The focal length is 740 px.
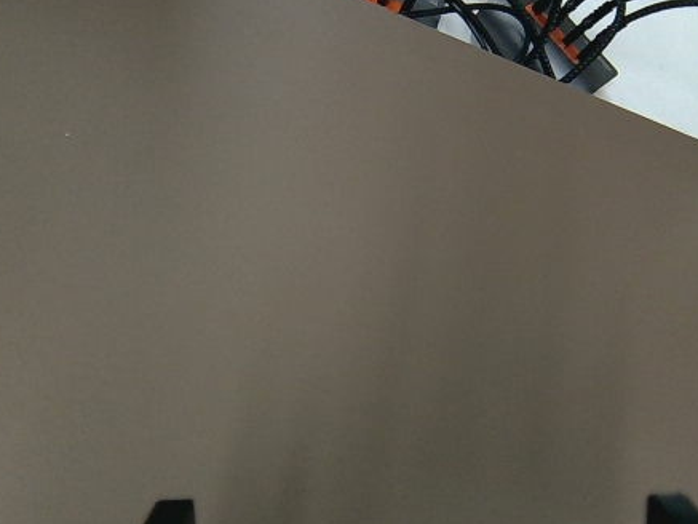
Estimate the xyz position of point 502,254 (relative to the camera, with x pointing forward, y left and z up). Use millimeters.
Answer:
(368, -76, 4)

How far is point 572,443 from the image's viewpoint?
33.9 cm

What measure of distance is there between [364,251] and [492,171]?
0.294ft

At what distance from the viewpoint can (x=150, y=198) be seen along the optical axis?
318 millimetres

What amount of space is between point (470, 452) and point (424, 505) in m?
0.032

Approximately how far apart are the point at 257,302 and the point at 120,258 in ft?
0.194

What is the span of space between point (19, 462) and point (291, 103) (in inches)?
7.71

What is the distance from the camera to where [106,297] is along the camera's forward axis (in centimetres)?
29.7

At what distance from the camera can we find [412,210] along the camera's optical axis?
1.182ft

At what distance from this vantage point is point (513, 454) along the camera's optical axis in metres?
0.328

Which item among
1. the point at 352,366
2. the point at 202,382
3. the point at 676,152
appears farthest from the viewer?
the point at 676,152

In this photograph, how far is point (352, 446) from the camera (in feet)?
1.002

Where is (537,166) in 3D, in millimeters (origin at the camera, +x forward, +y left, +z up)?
(395, -101, 51)

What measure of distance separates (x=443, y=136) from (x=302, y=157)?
3.10 inches

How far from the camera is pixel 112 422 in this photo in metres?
0.279

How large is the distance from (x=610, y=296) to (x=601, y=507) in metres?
0.106

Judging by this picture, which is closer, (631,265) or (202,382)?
(202,382)

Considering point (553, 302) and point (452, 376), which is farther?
point (553, 302)

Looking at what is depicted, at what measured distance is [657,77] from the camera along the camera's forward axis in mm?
564

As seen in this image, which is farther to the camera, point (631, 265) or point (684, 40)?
point (684, 40)

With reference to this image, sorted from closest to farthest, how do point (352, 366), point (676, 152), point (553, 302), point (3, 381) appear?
point (3, 381), point (352, 366), point (553, 302), point (676, 152)

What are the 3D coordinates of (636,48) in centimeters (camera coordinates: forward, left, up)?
(56.7, -22.2, 16.5)

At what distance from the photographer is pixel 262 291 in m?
0.320
